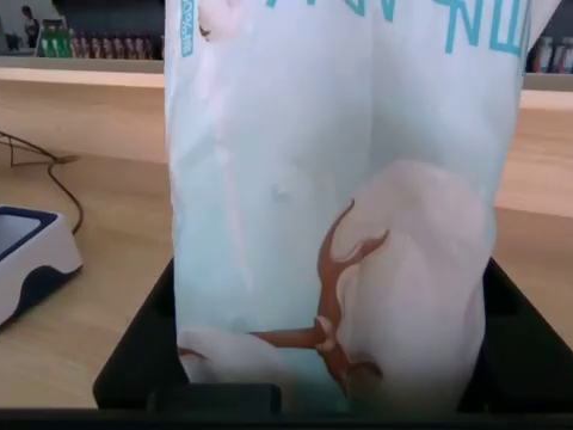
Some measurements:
[request] Which one is closer up, the spot at pixel 523,219 or the spot at pixel 2,117?
(a) the spot at pixel 523,219 (b) the spot at pixel 2,117
[reply] a
[request] Determine whether the spot at pixel 98,188 is positioned at a distance of less than 1000 millimetres from the camera.
(a) Yes (b) No
[reply] a
[request] depth of the spot at pixel 44,362
(a) 157 millimetres (b) 78 millimetres (c) 317 millimetres
[reply] c
[request] Let me know the depth of the spot at pixel 550,157.
(a) 436 millimetres (b) 246 millimetres
[reply] a
[request] What's the 3D distance the spot at pixel 523,219 to the spot at pixel 8,398?
(a) 323 millimetres (b) 921 millimetres (c) 191 millimetres (d) 545 millimetres
[reply] d
